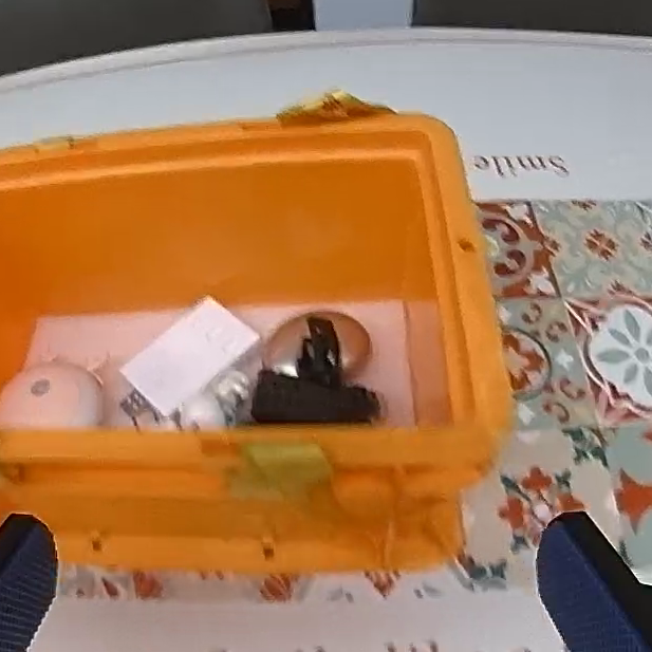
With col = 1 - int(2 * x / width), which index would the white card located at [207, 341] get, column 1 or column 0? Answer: column 1
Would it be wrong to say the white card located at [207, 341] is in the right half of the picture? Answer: yes
